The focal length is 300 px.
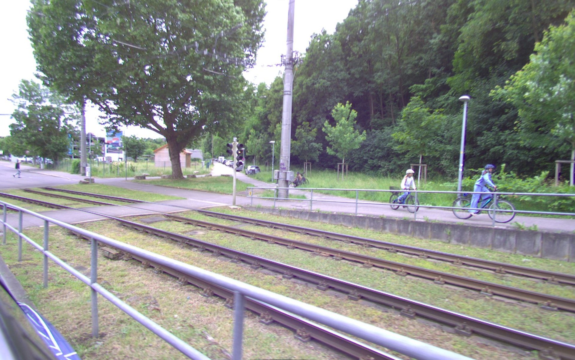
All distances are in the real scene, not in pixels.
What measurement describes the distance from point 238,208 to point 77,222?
6313 millimetres

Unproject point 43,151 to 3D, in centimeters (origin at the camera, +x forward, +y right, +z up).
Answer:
(5231, -4198, 465)

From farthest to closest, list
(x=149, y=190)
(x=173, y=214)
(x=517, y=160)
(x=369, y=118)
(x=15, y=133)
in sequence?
1. (x=15, y=133)
2. (x=369, y=118)
3. (x=149, y=190)
4. (x=517, y=160)
5. (x=173, y=214)

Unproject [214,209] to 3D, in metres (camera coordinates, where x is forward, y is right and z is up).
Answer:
(13.34, -3.07, -1.34)

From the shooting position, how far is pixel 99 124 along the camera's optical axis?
97.4 feet

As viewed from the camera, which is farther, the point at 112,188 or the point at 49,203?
the point at 112,188

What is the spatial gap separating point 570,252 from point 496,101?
48.8 feet

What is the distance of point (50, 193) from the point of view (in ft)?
63.9

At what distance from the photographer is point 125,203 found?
15.9 m

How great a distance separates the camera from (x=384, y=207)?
473 inches

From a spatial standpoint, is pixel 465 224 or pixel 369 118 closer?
pixel 465 224

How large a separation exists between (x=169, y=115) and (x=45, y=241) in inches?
896

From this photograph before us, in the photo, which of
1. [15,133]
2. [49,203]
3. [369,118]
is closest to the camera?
[49,203]

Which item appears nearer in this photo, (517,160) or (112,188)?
(517,160)

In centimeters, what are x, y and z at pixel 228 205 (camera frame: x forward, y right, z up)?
(1447, -262, -123)

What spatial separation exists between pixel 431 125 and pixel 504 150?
7513 mm

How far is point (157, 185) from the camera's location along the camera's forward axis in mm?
25582

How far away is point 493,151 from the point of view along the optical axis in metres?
19.2

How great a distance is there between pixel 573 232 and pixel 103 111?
35.4 metres

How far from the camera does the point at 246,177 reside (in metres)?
39.2

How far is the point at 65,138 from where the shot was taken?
4859 centimetres

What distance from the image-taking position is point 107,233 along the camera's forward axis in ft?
29.7

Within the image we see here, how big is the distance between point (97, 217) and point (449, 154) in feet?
81.8
